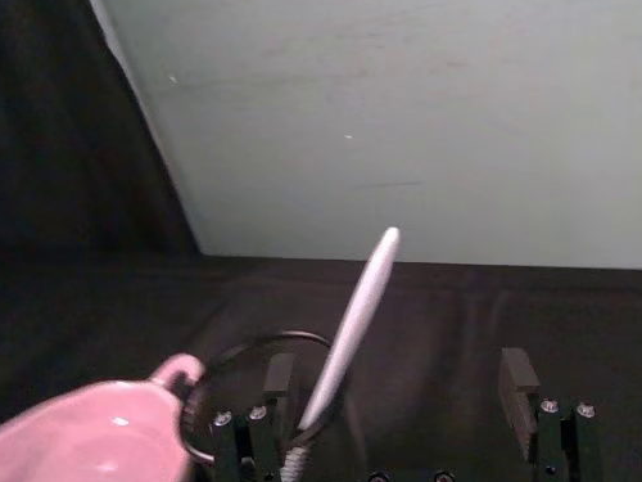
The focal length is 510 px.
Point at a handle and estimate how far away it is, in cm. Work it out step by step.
Position in the image: (182, 363)
Opposite edges: (163, 387), (195, 358)
Span in pixels = sqrt((195 - 163)^2 + (387 - 358)^2) = 43 px
Actual span: about 3.0 cm
Distance from the camera = focal length * actual span / span in pixels = 510 * 3.0 / 43 = 35.6 cm
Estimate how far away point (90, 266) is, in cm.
68.9
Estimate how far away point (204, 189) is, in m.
1.02
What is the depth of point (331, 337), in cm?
45.0
